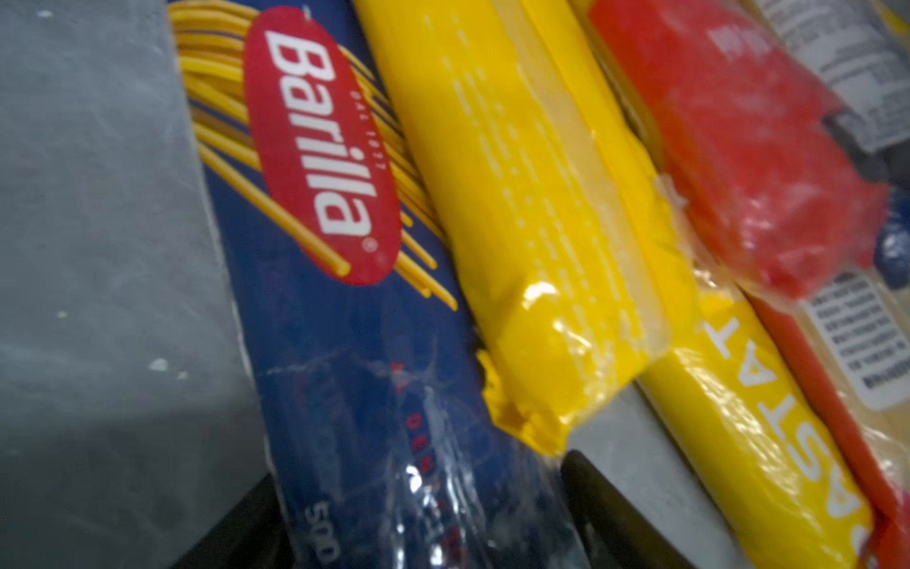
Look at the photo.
1. If you cut the picture in two and binned the half with the red-ended pack at column 785, row 212, which half, right or left, did you bin?
right
2. Which is horizontally closer to the image's right edge, the yellow pack at column 535, row 167 or the red-ended pack at column 785, row 212?
the red-ended pack
